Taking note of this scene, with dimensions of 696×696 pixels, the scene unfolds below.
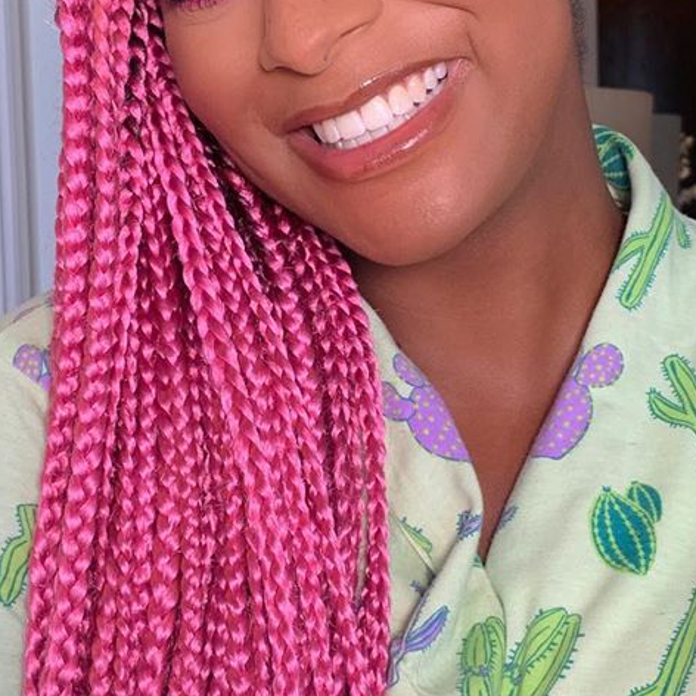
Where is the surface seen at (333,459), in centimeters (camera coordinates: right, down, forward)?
(-1, 6, 91)

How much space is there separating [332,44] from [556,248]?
24cm

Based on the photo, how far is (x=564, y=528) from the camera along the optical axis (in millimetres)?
868

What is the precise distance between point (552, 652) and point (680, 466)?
0.13m

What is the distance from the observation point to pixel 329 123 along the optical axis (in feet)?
2.62

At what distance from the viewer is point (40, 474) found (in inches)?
35.6

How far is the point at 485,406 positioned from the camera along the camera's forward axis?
967 mm

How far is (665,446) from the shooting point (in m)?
0.89

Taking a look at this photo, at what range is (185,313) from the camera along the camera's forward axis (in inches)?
36.2

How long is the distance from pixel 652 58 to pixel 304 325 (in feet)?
25.8

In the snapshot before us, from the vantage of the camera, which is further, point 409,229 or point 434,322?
point 434,322

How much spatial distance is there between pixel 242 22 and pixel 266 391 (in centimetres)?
21

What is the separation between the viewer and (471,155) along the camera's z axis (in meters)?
0.81

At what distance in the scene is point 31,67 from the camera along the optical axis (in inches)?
54.9

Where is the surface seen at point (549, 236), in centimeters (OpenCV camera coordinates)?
(12, -7, 95)

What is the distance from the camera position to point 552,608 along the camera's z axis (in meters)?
0.85

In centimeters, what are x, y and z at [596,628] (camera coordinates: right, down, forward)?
(13, 15, 84)

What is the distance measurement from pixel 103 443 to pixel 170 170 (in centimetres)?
17

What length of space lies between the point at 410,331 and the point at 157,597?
233 mm
